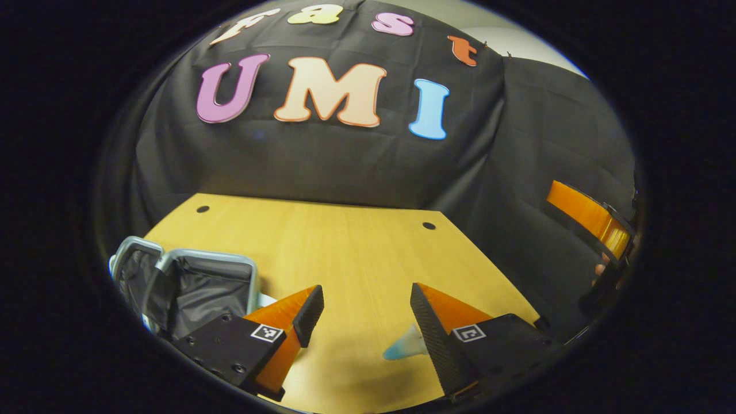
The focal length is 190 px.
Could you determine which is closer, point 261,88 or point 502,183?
point 261,88

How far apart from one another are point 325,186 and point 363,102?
352mm

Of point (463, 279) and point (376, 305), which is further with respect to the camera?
point (463, 279)

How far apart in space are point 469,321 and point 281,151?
624 millimetres

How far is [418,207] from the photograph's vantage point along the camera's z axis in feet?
2.492

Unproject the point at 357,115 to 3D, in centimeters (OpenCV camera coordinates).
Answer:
(-3.2, -34.6, 51.5)

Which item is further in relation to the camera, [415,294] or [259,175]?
[259,175]

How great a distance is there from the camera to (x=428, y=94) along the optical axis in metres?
0.520

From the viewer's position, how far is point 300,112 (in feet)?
1.526

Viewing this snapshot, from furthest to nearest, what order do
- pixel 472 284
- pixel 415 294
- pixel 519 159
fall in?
pixel 519 159 > pixel 472 284 > pixel 415 294

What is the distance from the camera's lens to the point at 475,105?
581mm

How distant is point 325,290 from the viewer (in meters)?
0.322

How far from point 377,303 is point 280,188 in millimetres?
509

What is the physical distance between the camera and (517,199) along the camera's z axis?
2.151 feet

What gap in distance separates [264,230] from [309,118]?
1.322 ft

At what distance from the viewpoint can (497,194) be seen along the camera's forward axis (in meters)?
0.688

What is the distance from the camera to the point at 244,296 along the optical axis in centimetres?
24.1

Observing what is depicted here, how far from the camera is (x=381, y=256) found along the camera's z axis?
447 mm

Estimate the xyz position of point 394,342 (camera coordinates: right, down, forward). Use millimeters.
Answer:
(44, 250, 231)

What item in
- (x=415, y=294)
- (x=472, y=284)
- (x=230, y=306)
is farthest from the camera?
(x=472, y=284)

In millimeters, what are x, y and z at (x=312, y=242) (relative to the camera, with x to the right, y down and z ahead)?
(-142, 92, 450)

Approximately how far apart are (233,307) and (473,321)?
13.63 inches

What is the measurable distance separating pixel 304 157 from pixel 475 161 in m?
0.711
